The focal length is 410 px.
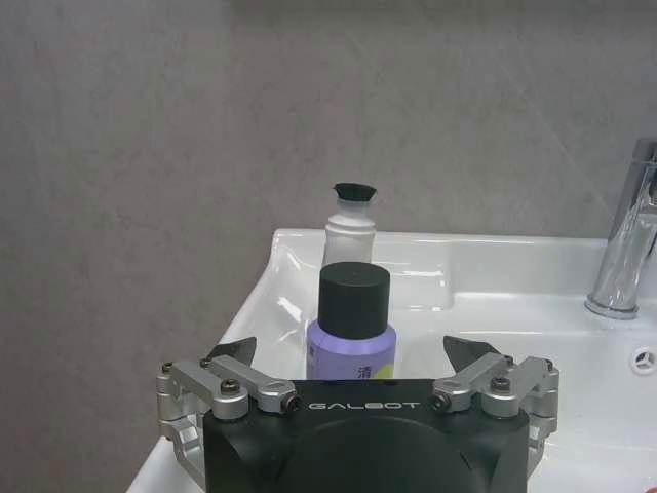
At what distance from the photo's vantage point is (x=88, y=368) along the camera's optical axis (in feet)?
1.917

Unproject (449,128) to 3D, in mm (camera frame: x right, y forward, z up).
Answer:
(142, 474, 144)

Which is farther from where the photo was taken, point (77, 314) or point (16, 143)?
point (77, 314)

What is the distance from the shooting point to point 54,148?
498 mm

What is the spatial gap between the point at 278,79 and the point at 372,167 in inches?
5.89

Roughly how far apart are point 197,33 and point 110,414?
1.798ft

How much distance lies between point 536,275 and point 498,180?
0.125m

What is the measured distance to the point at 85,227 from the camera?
52.5cm

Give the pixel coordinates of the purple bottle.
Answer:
(351,347)

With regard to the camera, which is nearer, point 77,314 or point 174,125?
point 174,125

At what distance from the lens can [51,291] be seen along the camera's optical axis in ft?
1.810

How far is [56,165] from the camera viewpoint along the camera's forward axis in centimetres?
50.4

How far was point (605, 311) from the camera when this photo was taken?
17.57 inches

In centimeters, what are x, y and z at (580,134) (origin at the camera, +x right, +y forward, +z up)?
(29.6, 47.0, 13.8)

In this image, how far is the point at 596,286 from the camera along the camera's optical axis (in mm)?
455

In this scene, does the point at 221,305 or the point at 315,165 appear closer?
the point at 315,165

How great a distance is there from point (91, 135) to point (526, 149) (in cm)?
52.6

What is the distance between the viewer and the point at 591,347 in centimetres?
41.0
